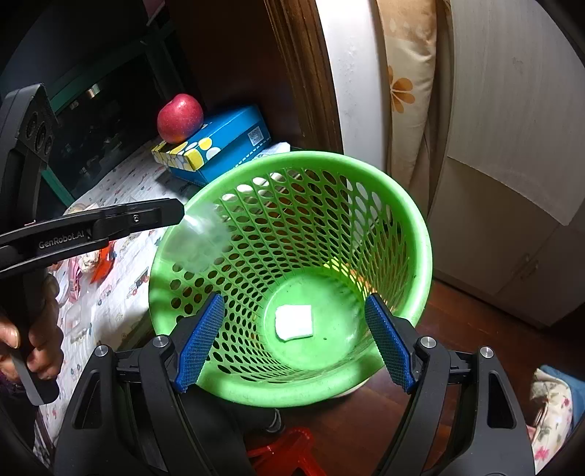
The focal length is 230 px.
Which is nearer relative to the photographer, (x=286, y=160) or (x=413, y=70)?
(x=286, y=160)

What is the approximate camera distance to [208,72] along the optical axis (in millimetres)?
357

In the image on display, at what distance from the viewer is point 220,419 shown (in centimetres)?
24.5

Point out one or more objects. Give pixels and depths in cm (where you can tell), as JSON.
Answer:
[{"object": "red stool", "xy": [289, 454]}, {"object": "blurred cup", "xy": [202, 234]}, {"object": "green perforated plastic basket", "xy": [413, 205], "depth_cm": 18.0}, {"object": "white folded tissue", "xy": [294, 323], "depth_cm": 36.9}]

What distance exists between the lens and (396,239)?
0.21 m

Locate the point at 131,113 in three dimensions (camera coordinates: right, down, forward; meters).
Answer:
(-0.656, -0.497, 0.630)

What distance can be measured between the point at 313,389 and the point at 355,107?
1.688ft

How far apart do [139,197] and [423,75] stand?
742 millimetres

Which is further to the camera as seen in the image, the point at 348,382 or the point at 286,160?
the point at 286,160

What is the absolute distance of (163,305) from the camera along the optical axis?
0.18 meters

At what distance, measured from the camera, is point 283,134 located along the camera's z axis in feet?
1.22

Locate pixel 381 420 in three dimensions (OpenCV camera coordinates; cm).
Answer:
(27.9, 58.4, 49.9)

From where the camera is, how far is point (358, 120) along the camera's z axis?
464 mm

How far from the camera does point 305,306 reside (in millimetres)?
393

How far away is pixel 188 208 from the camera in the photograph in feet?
0.84

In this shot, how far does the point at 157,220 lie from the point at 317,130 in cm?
30.8

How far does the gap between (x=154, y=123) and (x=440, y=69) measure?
3.406ft

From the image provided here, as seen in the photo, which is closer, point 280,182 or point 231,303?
point 280,182
